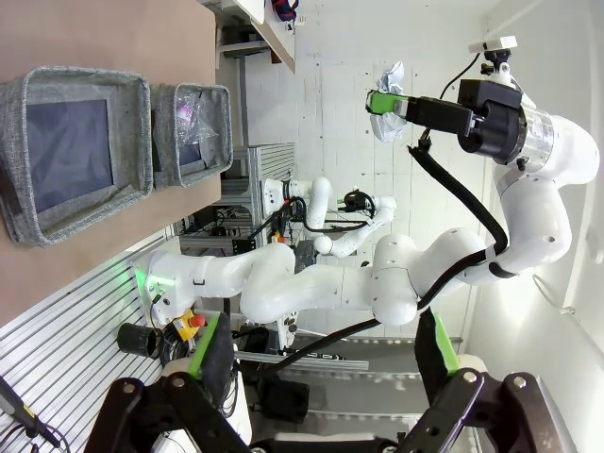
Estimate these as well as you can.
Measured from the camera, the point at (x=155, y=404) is 9 cm away.
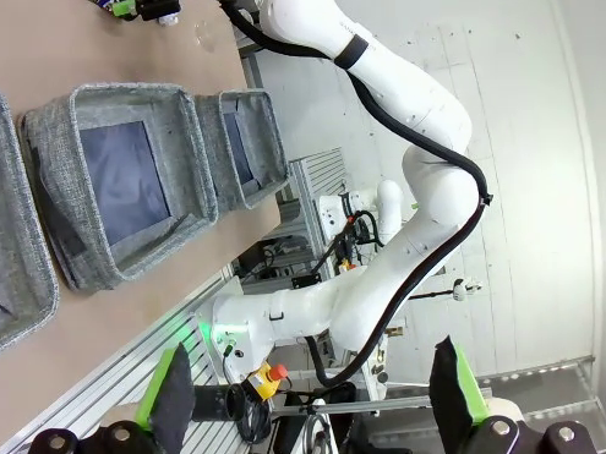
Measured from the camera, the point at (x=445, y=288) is 362 cm away.
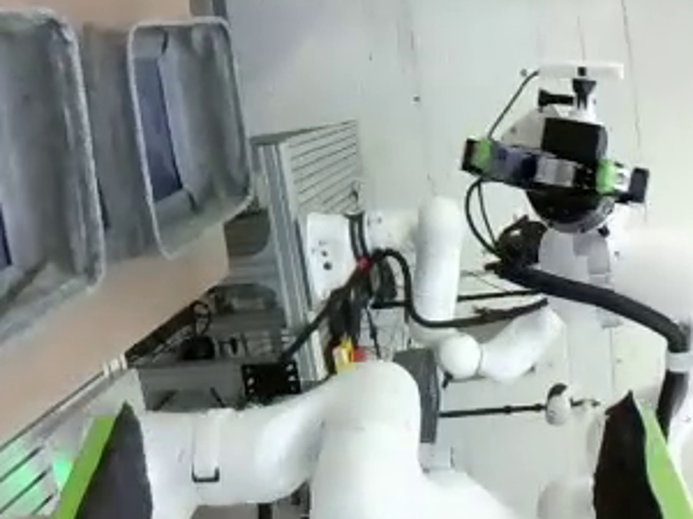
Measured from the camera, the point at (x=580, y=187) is 66 cm away.
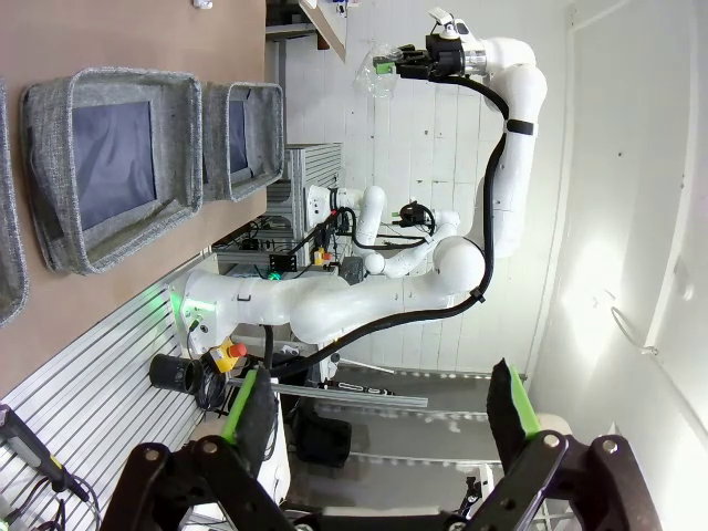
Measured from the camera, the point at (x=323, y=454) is 283 cm away.
